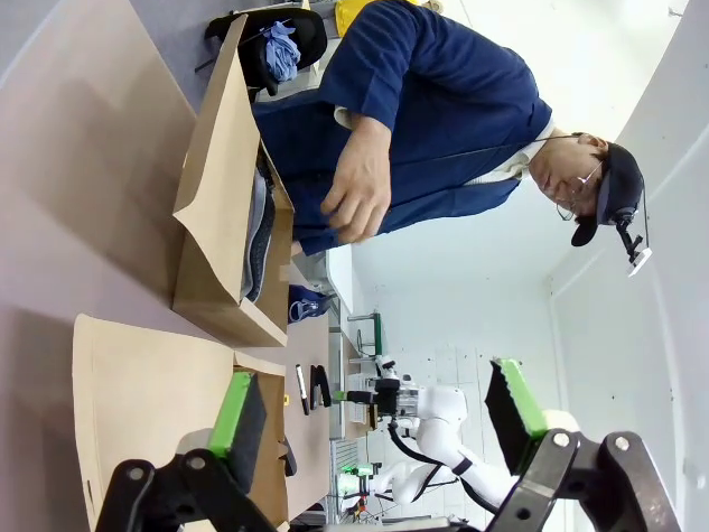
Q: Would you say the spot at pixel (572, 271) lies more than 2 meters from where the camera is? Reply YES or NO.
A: YES
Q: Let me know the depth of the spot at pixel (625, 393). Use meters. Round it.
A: 2.6 meters
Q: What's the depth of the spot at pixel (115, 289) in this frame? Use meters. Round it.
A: 0.3 meters
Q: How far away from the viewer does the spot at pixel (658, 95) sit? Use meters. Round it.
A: 2.1 meters
